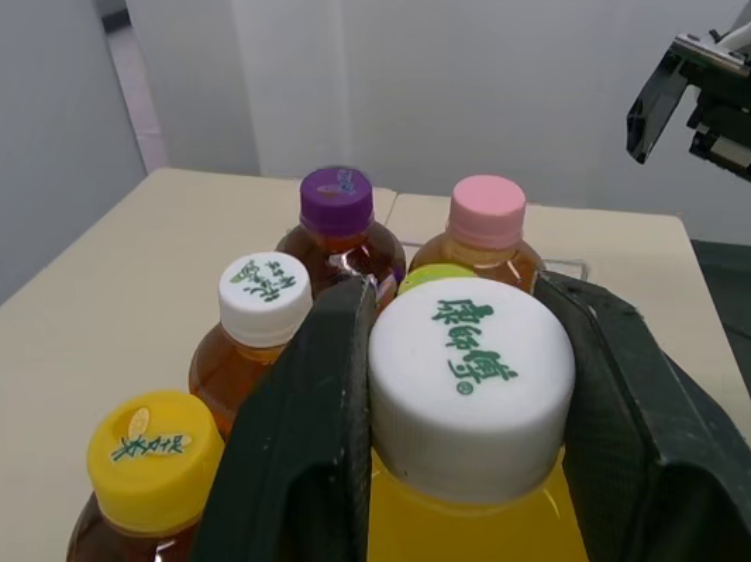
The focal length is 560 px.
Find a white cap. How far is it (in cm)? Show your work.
Location: (469, 359)
Edges: (472, 279), (472, 502)
Apparent size = 502 - 279 = 223 px
Real size ≈ 3.4 cm
Depth = focal length · real size / apparent size = 560 · 3.4 / 223 = 8.5 cm
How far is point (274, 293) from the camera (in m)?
0.173
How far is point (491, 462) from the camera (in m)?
0.072
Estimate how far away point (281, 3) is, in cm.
88.1
